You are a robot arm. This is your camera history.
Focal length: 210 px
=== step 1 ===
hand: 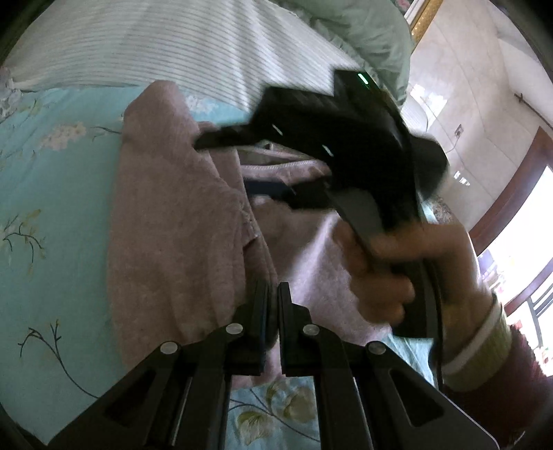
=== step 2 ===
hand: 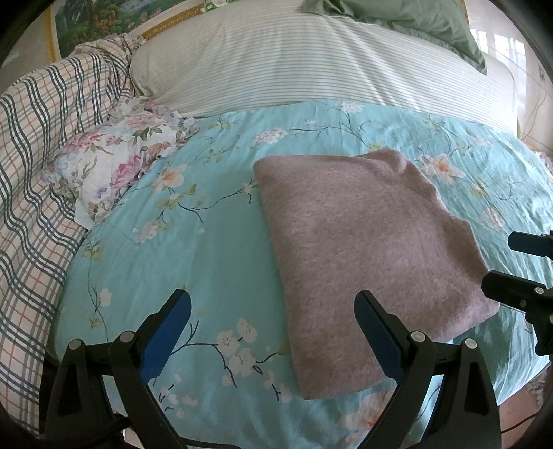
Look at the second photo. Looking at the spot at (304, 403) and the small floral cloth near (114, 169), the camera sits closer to the spot at (304, 403).
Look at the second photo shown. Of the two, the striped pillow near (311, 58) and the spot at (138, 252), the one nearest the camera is the spot at (138, 252).
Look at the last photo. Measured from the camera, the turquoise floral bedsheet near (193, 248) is 11.2 in away.
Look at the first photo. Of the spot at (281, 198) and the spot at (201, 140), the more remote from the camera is the spot at (281, 198).
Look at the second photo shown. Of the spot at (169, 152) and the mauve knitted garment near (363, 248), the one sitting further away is the spot at (169, 152).
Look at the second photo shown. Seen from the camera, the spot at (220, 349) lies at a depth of 7.3 in.
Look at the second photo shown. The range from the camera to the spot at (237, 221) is 12.0 in.
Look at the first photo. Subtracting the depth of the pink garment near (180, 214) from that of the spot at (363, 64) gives 10.7 in.
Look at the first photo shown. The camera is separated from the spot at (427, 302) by 3.7 in.
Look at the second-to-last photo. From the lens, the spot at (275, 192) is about 7.5 in away.
